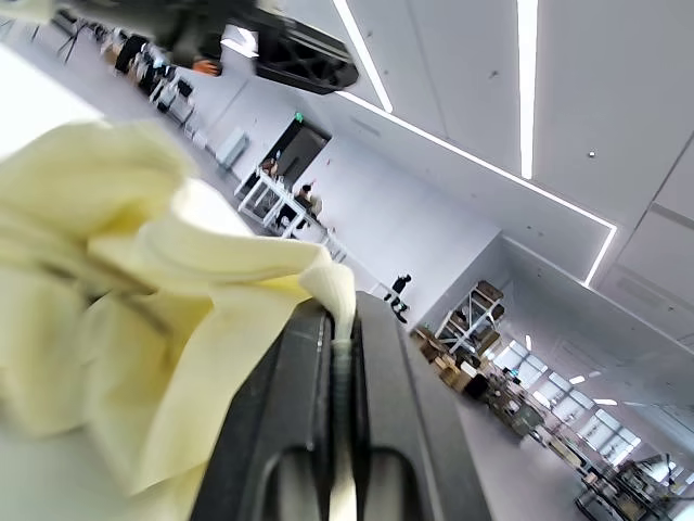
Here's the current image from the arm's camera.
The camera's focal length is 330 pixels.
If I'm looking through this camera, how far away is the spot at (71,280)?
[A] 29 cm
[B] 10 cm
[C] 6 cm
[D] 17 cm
D

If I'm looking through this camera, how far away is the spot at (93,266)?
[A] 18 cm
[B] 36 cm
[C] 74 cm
A

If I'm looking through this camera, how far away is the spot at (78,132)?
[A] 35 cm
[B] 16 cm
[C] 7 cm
B

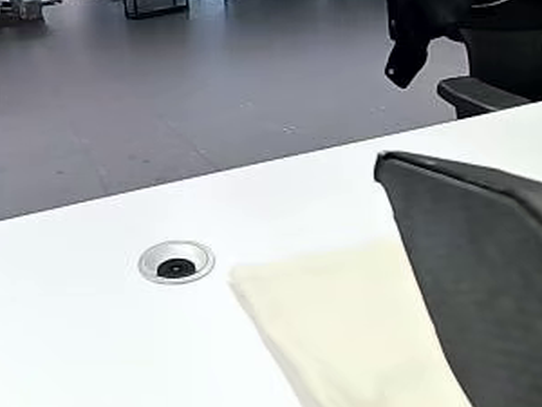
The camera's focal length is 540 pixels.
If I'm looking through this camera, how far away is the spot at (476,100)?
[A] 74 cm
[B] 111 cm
B

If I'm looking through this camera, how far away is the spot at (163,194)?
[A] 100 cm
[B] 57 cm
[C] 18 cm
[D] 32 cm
B

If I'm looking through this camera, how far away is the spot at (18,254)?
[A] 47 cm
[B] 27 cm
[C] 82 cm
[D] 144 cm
A

